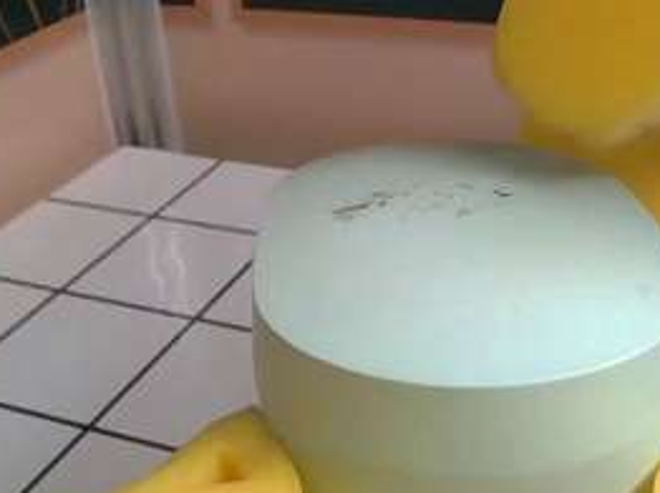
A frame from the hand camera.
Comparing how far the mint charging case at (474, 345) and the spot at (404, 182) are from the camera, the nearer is the mint charging case at (474, 345).
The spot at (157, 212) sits 73.7 centimetres from the camera.
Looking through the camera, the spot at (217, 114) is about 85.6 centimetres away.
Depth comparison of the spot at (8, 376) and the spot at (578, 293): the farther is the spot at (8, 376).
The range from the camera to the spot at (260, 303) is 8.7 centimetres.
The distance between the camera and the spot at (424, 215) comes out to 9.3 centimetres.
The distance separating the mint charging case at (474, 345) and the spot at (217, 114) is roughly 79.6 centimetres.
